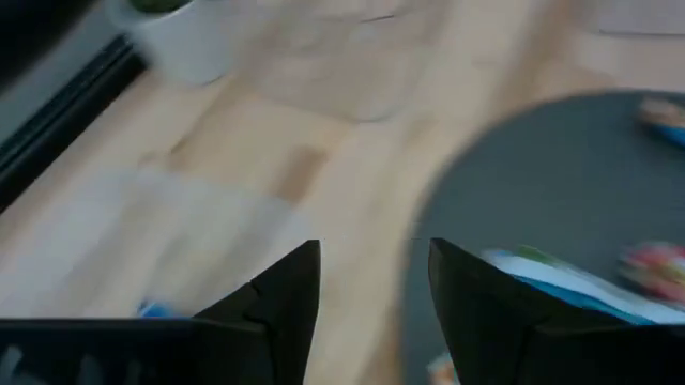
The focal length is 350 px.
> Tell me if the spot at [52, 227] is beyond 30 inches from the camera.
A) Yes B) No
B) No
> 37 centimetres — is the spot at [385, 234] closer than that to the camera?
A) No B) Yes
B) Yes
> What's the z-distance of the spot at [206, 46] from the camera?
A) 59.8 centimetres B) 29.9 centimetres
B) 29.9 centimetres
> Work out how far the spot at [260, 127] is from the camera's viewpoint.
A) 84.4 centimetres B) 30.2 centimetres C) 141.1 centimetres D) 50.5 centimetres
B) 30.2 centimetres
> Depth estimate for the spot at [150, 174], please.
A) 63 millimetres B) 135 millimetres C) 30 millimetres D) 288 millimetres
D) 288 millimetres
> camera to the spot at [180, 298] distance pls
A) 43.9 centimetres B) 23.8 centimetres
B) 23.8 centimetres
